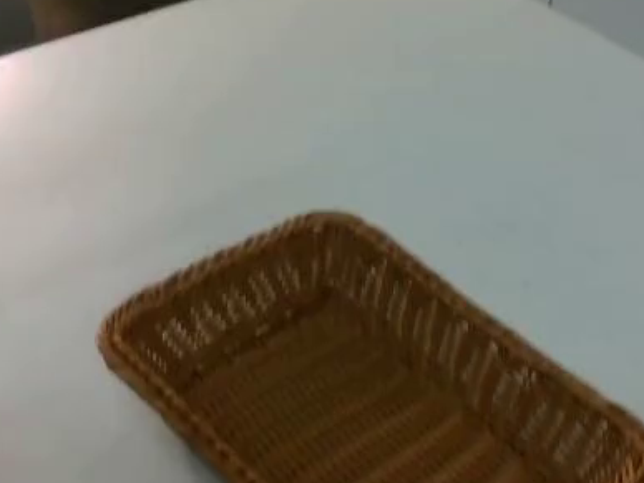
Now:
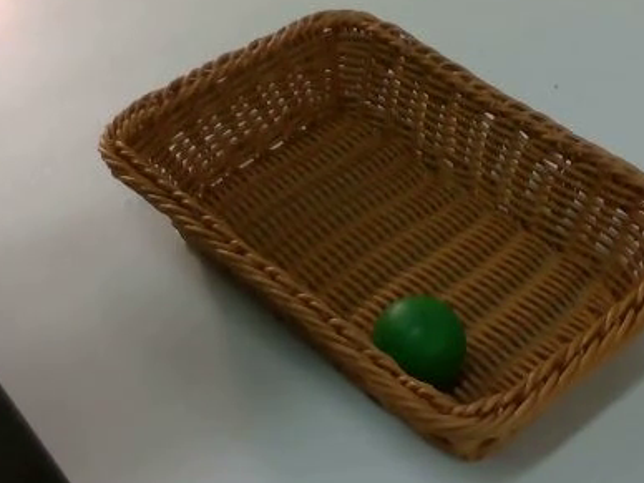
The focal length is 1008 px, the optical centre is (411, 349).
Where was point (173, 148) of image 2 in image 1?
[165, 335]
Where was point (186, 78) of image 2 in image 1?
[183, 272]
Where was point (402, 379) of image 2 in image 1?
out of view
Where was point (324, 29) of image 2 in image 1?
[314, 228]
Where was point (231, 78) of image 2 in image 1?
[225, 272]
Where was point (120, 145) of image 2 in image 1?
[117, 339]
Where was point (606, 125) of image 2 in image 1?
[570, 326]
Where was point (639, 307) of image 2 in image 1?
out of view
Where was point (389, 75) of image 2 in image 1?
[372, 273]
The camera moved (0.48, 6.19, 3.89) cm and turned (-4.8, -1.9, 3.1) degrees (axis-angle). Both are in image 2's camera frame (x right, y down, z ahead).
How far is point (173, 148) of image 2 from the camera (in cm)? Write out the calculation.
Match in image 1: (165, 335)
Lens distortion: small
With the camera's turn undone = (165, 335) rotated by (4.8, 1.9, -3.1) degrees = (197, 263)
Parallax in y = 263 − 148 = 115 px
Pixels from centre = 263 − 349 = -86 px
Depth = (focal length × move down − pixels from centre × move ahead) / parallax = (1008 × 6.19 − (-86) × 3.89) / 115 = (6239.52 − (-334.54)) / 115 = 6574.06 / 115 = 57.2 cm
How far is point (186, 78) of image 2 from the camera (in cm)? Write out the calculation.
Match in image 1: (183, 272)
Lens distortion: small
With the camera's turn undone = (183, 272) rotated by (4.8, 1.9, -3.1) degrees = (210, 199)
Parallax in y = 199 − 78 = 121 px
Pixels from centre = 199 − 349 = -150 px
Depth = (focal length × move down − pixels from centre × move ahead) / parallax = (1008 × 6.19 − (-150) × 3.89) / 121 = (6239.52 − (-583.5)) / 121 = 6823.02 / 121 = 56.4 cm
